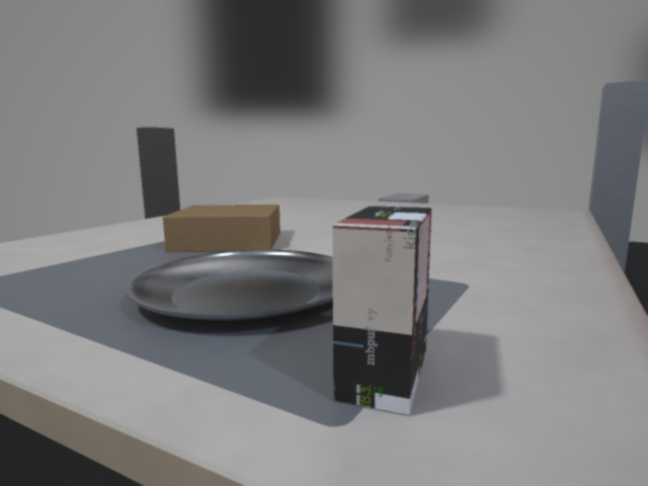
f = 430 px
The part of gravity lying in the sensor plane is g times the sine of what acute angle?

78°

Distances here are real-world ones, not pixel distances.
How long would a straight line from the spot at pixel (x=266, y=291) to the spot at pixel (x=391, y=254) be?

22.8 centimeters

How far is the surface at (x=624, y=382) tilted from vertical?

90°

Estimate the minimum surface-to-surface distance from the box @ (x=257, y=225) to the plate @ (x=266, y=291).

7.2 centimeters

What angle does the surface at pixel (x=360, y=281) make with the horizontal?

90°

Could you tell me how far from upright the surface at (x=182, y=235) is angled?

0°

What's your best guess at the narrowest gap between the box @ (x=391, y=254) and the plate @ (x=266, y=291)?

5.0 centimeters

